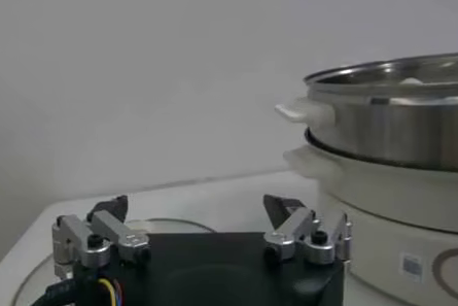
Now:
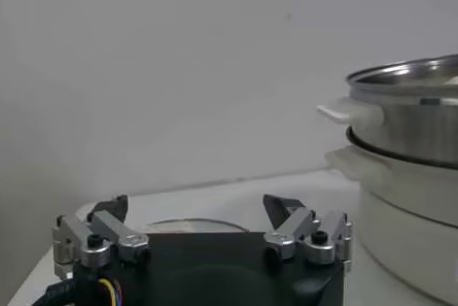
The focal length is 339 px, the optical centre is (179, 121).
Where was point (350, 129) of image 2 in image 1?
[308, 129]
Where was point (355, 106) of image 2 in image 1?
[310, 105]
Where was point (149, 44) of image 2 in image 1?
[117, 43]
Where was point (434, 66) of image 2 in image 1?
[388, 68]
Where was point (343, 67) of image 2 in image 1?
[308, 69]
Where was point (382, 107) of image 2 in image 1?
[334, 106]
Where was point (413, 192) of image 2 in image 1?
[363, 189]
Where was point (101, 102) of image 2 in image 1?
[68, 100]
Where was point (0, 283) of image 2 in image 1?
out of view
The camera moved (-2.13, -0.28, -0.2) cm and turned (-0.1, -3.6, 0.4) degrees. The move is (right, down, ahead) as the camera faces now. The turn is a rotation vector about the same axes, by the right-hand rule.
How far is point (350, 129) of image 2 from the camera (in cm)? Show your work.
Match in image 1: (308, 129)
Lens distortion: small
With the camera's turn undone = (308, 129) rotated by (0.1, 3.6, -0.4) degrees = (333, 128)
Disparity in x = 333 - 350 = -17 px
Pixels from centre = 333 - 179 = 154 px
Depth = (focal length * move right - pixels from centre * move ahead) / disparity = (339 * (-2.13) - 154 * (-0.2)) / (-17) = (-722.07 - (-30.8)) / (-17) = -691.27 / (-17) = 40.7 cm
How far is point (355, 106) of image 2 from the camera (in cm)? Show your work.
Match in image 1: (310, 105)
Lens distortion: small
With the camera's turn undone = (310, 105) rotated by (0.1, 3.6, -0.4) degrees = (335, 103)
Disparity in x = 335 - 355 = -20 px
Pixels from centre = 335 - 179 = 156 px
Depth = (focal length * move right - pixels from centre * move ahead) / disparity = (339 * (-2.13) - 156 * (-0.2)) / (-20) = (-722.07 - (-31.2)) / (-20) = -690.87 / (-20) = 34.5 cm
